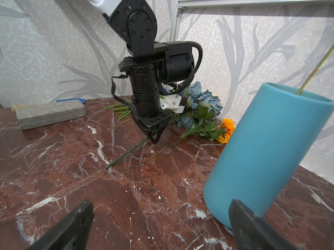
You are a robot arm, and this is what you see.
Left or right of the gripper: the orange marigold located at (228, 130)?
The orange marigold located at (228, 130)? right.
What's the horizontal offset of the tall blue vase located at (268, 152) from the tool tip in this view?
Just about 13.4 centimetres right.
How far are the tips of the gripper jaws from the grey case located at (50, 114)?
The gap is 44.0 centimetres.
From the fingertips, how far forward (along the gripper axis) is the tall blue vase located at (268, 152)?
7.7 centimetres from the fingertips.
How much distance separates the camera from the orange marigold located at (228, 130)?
It's 44.6 centimetres away.
